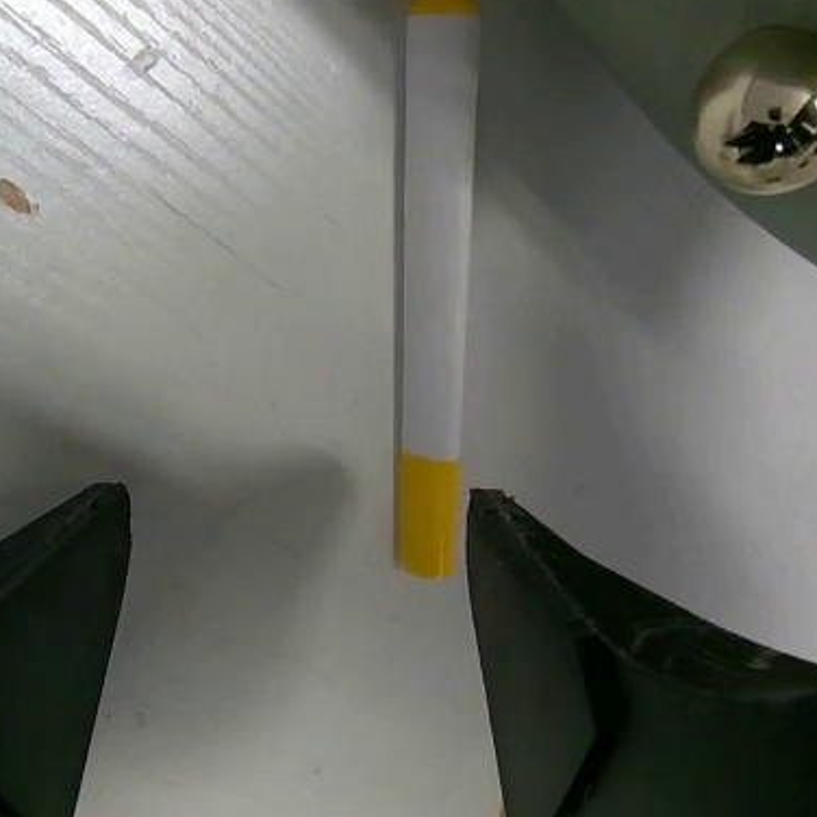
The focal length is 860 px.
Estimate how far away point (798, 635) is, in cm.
32.8
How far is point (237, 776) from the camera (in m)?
0.192
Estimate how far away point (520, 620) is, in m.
0.107
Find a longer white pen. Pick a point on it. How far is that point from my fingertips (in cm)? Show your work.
Where the fingertips would meet: pixel (294, 506), depth: about 14.9 cm
Longer white pen: pixel (444, 27), depth: about 14.8 cm
Ahead = object depth - fingertip depth = 14.8 - 14.9 = -0.1 cm
Right of the fingertips: about 2.6 cm
Down from the fingertips: about -8.4 cm
Total distance = sqrt(ahead^2 + right^2 + down^2) = sqrt((-0.1)^2 + 2.6^2 + (-8.4)^2) = 8.8 cm
